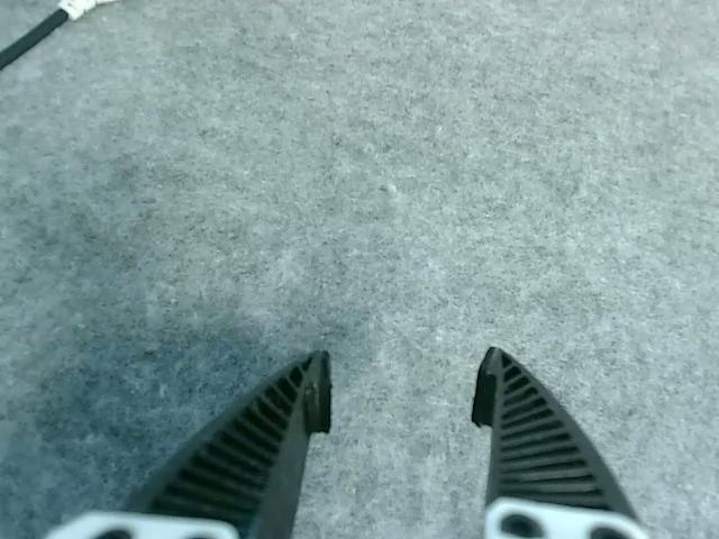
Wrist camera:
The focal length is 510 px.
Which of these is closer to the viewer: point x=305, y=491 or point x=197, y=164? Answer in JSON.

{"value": "point x=305, y=491"}

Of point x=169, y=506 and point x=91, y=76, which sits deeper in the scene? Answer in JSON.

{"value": "point x=91, y=76"}

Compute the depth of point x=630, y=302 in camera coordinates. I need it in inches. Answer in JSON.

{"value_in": 8.1}

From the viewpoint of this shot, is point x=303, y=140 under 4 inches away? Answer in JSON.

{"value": false}

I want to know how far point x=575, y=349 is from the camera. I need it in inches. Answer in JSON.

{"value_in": 7.5}

